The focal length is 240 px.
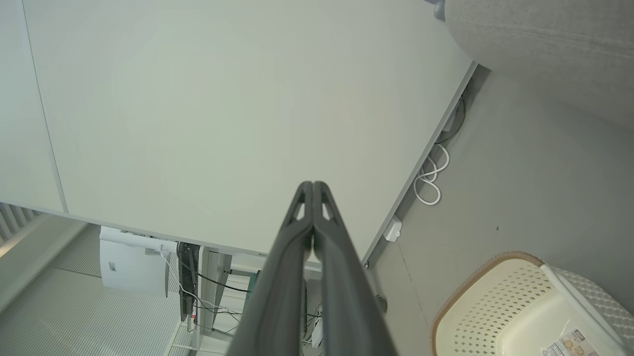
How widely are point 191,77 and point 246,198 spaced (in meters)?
0.409

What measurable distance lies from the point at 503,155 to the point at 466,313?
1.249ft

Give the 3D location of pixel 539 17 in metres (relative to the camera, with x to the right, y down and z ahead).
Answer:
(0.190, -0.135, 0.192)

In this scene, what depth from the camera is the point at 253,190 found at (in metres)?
0.833

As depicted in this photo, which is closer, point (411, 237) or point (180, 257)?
point (411, 237)

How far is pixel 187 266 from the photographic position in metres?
1.006

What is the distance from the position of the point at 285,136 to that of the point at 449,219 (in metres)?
0.547

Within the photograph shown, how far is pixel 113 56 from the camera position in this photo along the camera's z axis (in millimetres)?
600

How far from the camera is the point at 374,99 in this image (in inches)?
26.98

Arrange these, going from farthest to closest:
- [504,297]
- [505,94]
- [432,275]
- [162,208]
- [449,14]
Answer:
[162,208]
[432,275]
[505,94]
[504,297]
[449,14]

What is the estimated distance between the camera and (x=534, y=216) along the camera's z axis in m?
0.474

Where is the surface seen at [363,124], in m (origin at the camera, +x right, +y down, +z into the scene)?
(0.144, -0.153, 0.723)

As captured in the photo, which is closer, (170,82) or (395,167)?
(170,82)

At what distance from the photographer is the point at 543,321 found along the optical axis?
0.399 meters

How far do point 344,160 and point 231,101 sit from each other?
15.09 inches

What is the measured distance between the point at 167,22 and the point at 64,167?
615 millimetres

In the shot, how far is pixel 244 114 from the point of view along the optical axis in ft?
2.284

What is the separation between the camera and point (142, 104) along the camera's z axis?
669 millimetres

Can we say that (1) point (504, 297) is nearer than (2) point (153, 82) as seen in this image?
Yes

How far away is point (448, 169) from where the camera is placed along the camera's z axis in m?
0.762

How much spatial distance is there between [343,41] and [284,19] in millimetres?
157

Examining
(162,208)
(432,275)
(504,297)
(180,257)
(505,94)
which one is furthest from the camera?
(180,257)

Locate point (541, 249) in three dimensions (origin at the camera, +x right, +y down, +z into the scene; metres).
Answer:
(0.436, 0.144, 0.446)
